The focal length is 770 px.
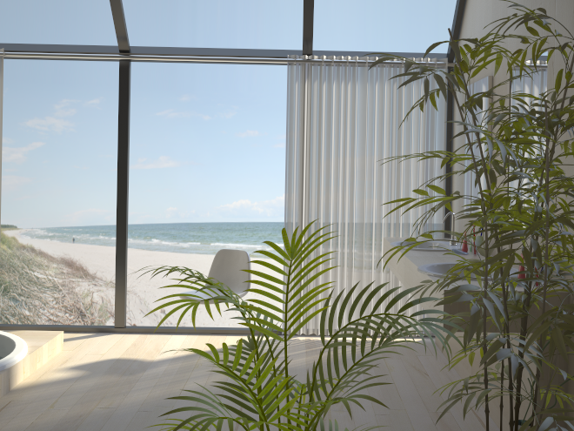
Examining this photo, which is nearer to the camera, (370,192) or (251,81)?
(370,192)

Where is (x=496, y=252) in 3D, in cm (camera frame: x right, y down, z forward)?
(122, 21, 445)

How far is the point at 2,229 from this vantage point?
1501 cm

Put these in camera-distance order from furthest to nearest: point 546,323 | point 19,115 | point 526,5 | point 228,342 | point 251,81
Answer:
point 251,81, point 19,115, point 228,342, point 526,5, point 546,323

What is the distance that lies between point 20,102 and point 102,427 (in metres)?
12.4

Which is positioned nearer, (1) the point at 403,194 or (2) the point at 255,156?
(1) the point at 403,194

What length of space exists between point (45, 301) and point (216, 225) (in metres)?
3.65

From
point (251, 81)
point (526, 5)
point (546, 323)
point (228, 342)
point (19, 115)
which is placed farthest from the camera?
point (251, 81)

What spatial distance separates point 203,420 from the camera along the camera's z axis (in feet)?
6.32

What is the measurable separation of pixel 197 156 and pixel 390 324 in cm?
1425

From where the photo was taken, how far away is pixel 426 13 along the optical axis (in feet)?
50.6

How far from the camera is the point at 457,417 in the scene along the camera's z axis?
4.02 metres

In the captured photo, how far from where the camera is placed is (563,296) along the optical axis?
10.6 feet

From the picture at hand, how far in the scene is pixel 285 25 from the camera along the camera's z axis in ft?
52.1

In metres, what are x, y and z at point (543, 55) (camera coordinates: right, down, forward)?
(1.22, -0.76, 3.60)

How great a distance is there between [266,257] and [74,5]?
6382 mm

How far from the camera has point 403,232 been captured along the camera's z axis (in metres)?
5.75

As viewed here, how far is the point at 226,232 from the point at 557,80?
14529mm

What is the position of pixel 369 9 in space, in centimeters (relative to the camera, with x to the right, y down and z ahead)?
(170, -426, 1564)

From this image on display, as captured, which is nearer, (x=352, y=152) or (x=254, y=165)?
(x=352, y=152)

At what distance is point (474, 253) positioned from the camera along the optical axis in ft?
14.9

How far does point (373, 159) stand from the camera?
5660 millimetres

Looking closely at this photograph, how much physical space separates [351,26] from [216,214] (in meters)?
4.81
